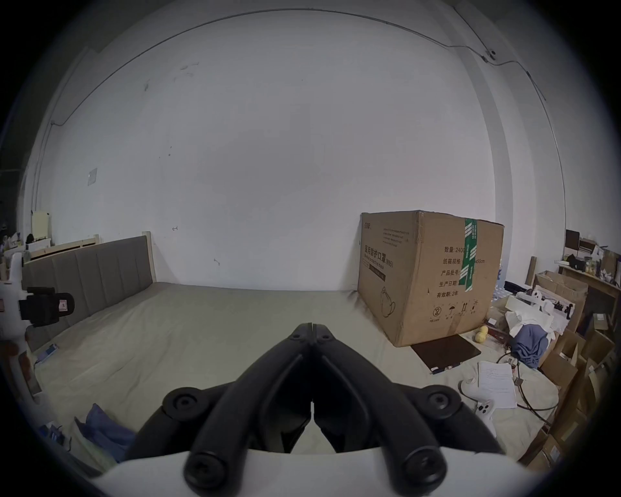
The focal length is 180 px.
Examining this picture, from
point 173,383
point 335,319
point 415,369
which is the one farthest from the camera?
point 335,319

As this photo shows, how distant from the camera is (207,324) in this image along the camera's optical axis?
0.67 meters

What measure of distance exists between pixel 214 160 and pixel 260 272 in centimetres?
79.8

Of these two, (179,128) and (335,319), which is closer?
(335,319)

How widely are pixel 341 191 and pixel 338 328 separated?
2.543 ft

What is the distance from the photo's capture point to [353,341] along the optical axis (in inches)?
24.79

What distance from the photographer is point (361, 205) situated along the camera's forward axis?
109.8 cm

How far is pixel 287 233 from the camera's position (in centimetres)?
110.8

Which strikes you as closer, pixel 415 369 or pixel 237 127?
pixel 415 369

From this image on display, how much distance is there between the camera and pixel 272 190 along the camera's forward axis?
1.06m

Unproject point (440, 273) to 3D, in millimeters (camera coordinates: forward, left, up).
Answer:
(528, -446, -86)

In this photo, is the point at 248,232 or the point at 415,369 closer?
the point at 415,369

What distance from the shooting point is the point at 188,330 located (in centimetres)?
59.8

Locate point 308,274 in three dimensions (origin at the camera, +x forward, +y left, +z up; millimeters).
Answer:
(1154, 13, -159)

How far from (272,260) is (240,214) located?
348mm

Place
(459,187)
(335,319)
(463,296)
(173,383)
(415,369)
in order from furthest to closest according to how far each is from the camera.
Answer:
(459,187) > (335,319) > (463,296) > (415,369) > (173,383)

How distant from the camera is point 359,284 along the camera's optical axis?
1126 millimetres

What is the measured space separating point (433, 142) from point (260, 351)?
5.421 ft

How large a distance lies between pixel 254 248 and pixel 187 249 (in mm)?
500

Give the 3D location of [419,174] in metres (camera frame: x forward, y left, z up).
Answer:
(1.068, -0.760, 0.514)

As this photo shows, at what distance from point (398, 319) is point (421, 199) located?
902 mm

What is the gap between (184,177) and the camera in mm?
1004

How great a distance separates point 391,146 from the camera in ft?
3.38
